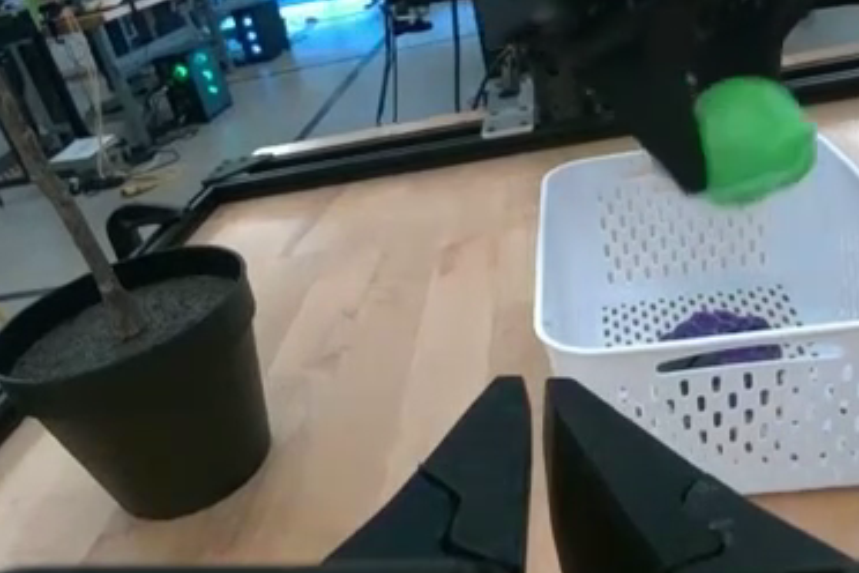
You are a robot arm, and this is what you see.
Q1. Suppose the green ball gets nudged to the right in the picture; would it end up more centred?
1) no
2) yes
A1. 1) no

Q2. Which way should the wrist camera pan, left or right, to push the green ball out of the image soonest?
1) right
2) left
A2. 2) left

